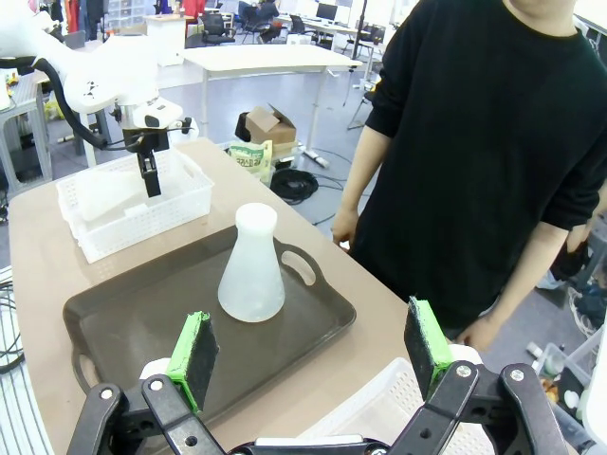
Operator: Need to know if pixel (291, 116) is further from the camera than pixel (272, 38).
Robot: no
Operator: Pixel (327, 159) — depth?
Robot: 2.88 meters
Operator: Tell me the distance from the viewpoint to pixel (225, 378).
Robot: 0.43 meters
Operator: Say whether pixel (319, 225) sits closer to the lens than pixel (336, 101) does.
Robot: yes
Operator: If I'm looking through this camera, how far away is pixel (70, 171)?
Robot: 2.22 meters
